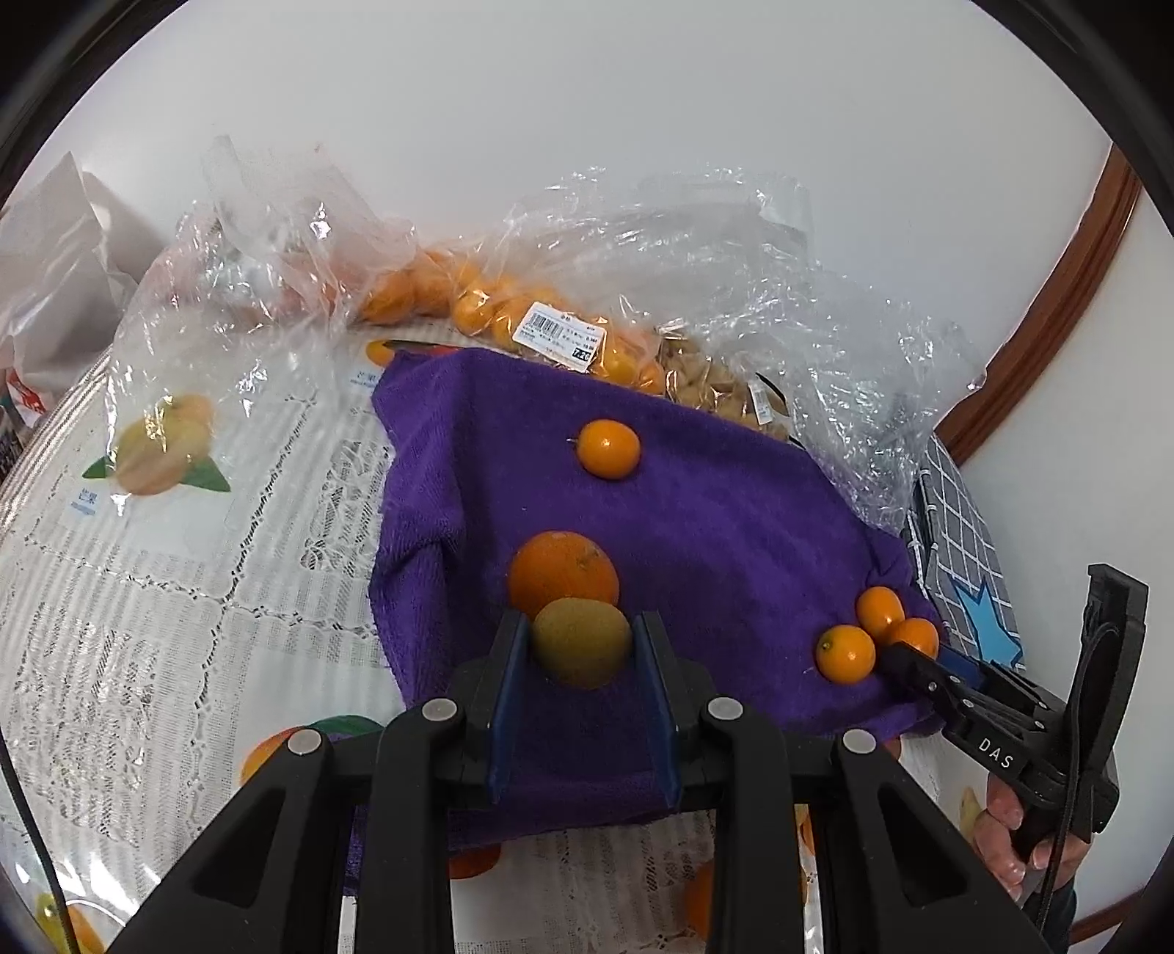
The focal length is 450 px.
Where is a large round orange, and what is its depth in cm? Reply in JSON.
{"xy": [563, 574], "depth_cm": 15.4}
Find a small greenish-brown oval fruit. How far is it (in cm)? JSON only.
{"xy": [578, 641], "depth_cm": 11.0}
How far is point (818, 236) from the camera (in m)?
0.342
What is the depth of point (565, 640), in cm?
11.0
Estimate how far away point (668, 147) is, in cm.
28.0
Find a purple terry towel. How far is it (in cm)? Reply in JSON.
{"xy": [720, 528], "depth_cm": 25.9}
